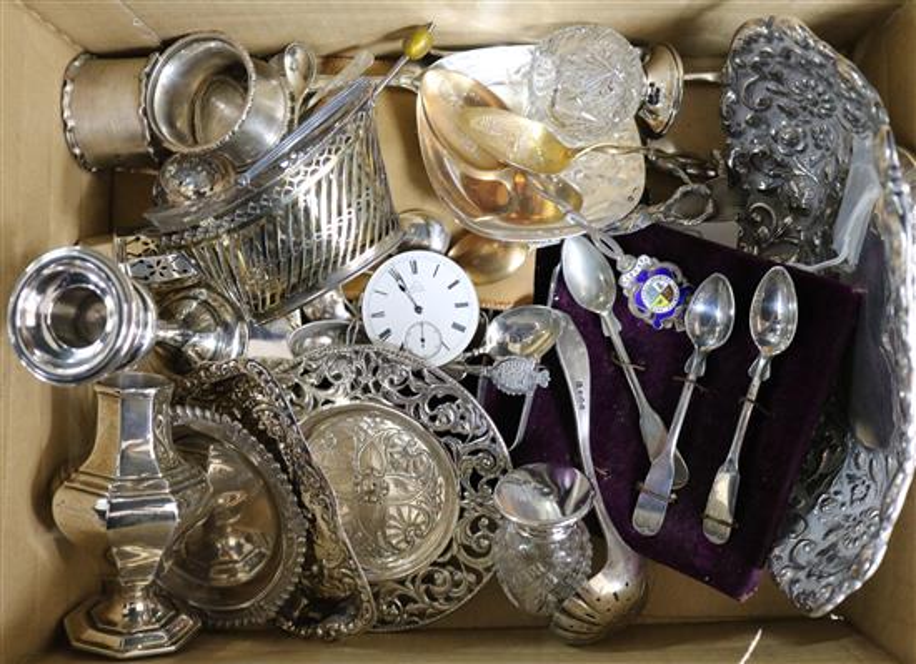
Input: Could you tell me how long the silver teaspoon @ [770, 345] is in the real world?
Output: around 4.3in
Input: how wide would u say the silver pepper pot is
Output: around 2.3in
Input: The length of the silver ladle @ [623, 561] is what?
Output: around 5.1in
